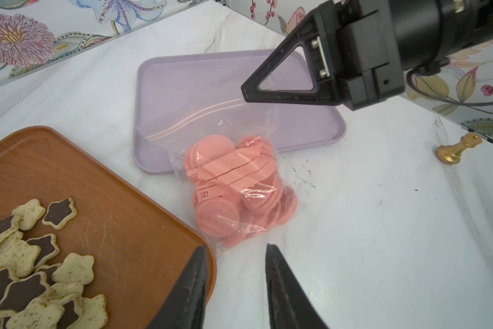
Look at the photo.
wrist view, fingers at the lilac tray @ x=170, y=78, up or down? -> Up.
Compute the distance along the gripper's forward axis from the finger tips to the brown tray @ x=140, y=243. -> 8.2 centimeters.
Is the gripper more to the left than the brown tray @ x=140, y=243 is? -> No.
how far ahead along the gripper direction is the lilac tray @ x=170, y=78 -> 29.8 centimeters.
How far must I translate sideways so my jaws align with the lilac tray @ x=170, y=78? -> 11.5 centimeters left.
